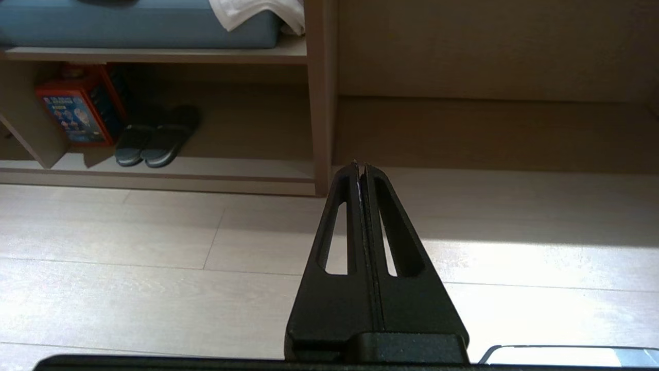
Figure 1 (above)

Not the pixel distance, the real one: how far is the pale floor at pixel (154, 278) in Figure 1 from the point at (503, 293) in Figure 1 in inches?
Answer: 32.7
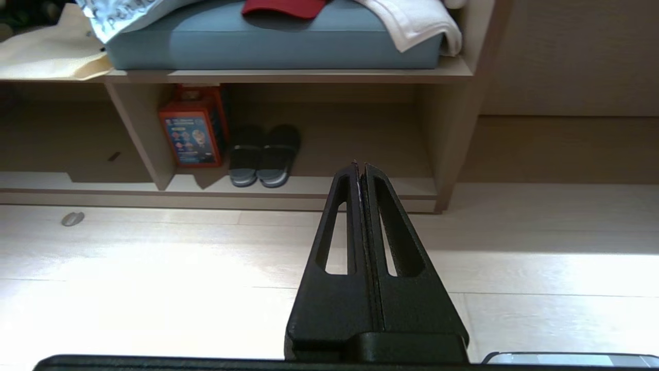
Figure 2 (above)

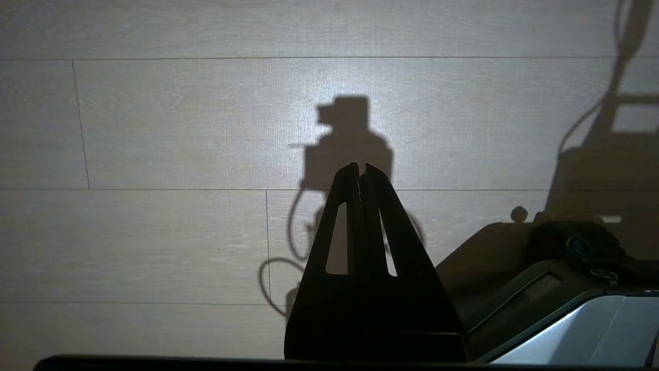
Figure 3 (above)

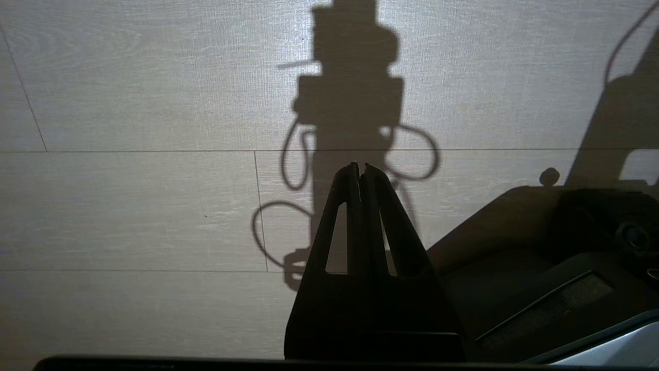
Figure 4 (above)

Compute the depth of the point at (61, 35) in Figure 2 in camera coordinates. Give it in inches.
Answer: 34.5
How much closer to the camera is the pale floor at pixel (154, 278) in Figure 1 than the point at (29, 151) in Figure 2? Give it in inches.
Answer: 11.5
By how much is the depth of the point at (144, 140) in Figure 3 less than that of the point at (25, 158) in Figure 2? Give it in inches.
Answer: 22.3
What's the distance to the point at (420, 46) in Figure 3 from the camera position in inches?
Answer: 19.0
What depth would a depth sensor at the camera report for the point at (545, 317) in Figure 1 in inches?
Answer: 29.0
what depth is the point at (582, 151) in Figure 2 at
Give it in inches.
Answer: 46.0
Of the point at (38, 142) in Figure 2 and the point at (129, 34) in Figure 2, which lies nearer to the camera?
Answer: point at (129, 34) in Figure 2
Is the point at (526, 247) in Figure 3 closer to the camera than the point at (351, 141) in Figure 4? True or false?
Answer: false
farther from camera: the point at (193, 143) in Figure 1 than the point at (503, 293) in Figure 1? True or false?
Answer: true
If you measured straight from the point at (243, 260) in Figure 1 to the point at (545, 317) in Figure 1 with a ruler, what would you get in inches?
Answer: 28.0
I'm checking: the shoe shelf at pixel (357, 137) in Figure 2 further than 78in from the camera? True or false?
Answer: false
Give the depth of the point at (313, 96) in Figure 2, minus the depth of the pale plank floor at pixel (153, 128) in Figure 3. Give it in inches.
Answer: 30.5
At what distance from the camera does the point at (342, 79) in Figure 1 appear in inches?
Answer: 50.0
